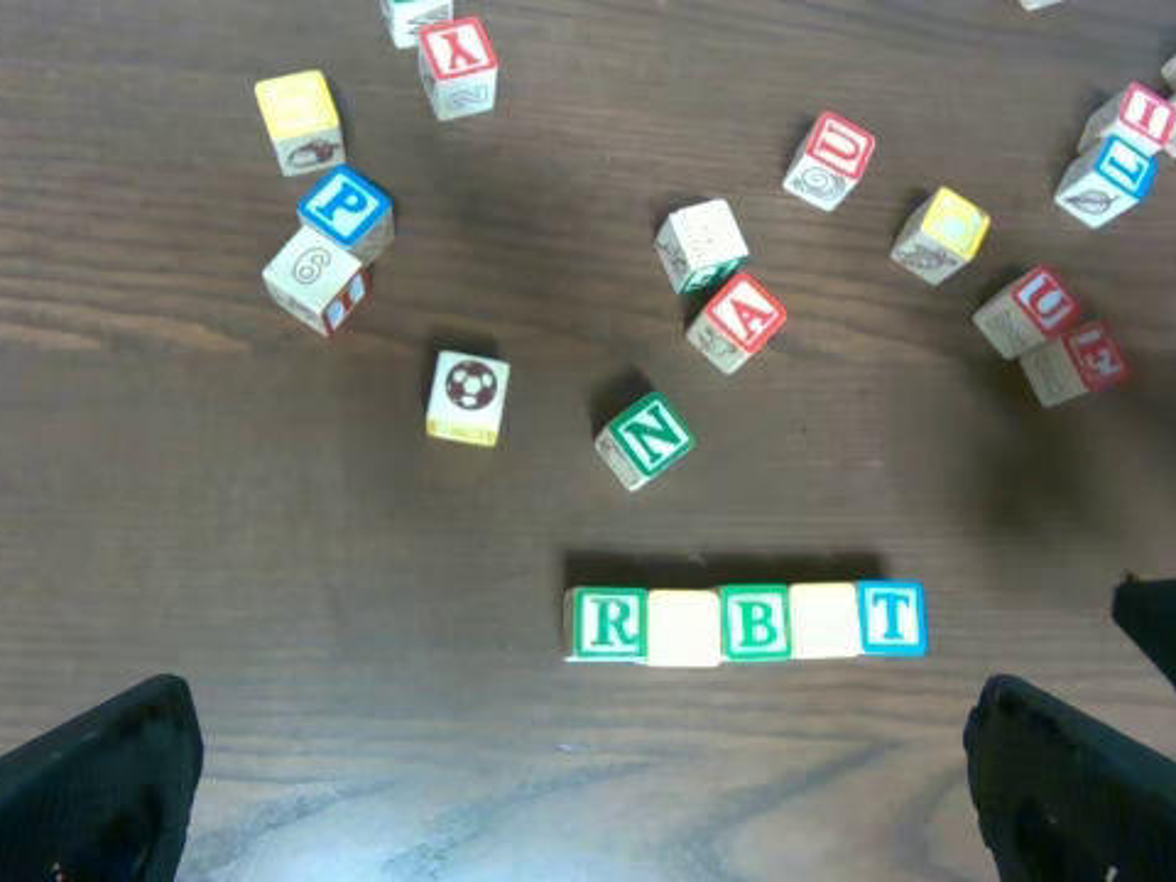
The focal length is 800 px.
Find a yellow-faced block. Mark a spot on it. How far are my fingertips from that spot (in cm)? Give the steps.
Where the fingertips would meet: pixel (567, 723), depth ≈ 9.5 cm
Yellow-faced block: pixel (682, 611), depth ≈ 32.2 cm
Ahead = object depth - fingertip depth = 32.2 - 9.5 = 22.7 cm
Right of the fingertips ≈ 4.4 cm
Down from the fingertips ≈ 3.5 cm
Total distance = sqrt(ahead^2 + right^2 + down^2) = sqrt(22.7^2 + 4.4^2 + 3.5^2) = 23.4 cm
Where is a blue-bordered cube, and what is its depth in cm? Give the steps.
Location: (344, 207)
Opposite edges: (315, 186), (387, 241)
Size in pixels = sqrt((387 - 315)^2 + (241 - 186)^2) = 91 px
True size ≈ 3.7 cm
Distance from the camera = focal length * true size / size in pixels = 800 * 3.7 / 91 = 32.5 cm
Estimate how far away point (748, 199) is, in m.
0.409
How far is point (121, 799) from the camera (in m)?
0.082
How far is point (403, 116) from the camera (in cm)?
38.9
